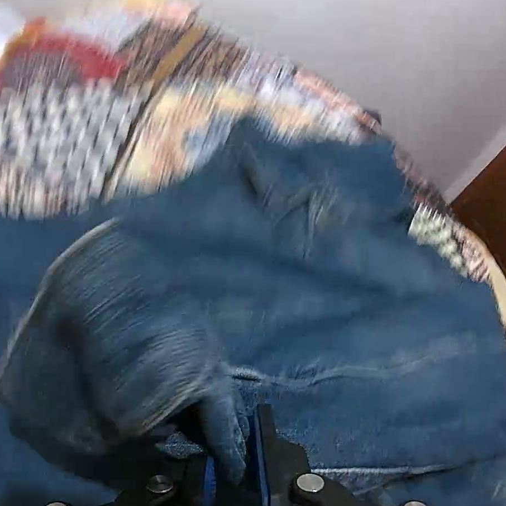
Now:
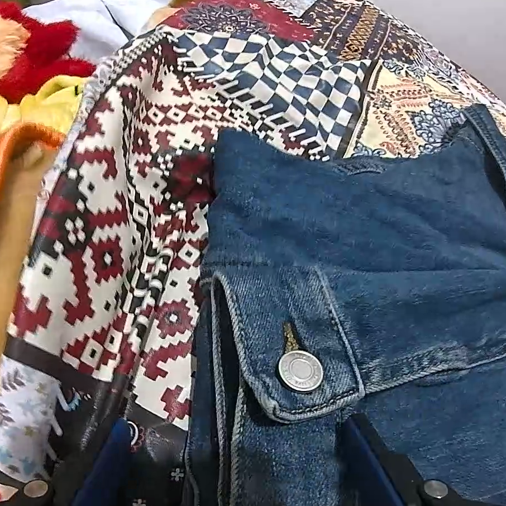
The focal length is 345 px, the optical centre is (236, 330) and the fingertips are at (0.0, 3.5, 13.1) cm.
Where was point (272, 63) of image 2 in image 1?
[48, 117]
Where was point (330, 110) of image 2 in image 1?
[96, 151]
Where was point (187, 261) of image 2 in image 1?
out of view
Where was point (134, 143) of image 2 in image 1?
out of view
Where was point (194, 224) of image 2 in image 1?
out of view
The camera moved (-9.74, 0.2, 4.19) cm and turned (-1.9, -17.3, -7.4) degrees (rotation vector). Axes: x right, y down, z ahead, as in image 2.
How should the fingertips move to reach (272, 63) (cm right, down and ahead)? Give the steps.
In image 1: (48, 117)
Lens distortion: too large to triangulate
Estimated depth ≈ 21.6 cm
Right of the camera ≈ 2.9 cm
Down from the camera ≈ -21.6 cm
From the fingertips = (right, down, depth) − fingertips = (2.9, -21.6, 21.6) − (0.0, 3.5, 13.1) = (2.9, -25.1, 8.5) cm
Between the fingers? no
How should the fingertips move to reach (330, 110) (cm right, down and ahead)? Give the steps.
In image 1: (96, 151)
Lens distortion: too large to triangulate
Estimated depth ≈ 23.1 cm
Right of the camera ≈ 7.7 cm
Down from the camera ≈ -17.9 cm
From the fingertips = (right, down, depth) − fingertips = (7.7, -17.9, 23.1) − (0.0, 3.5, 13.1) = (7.7, -21.4, 10.0) cm
Between the fingers? no
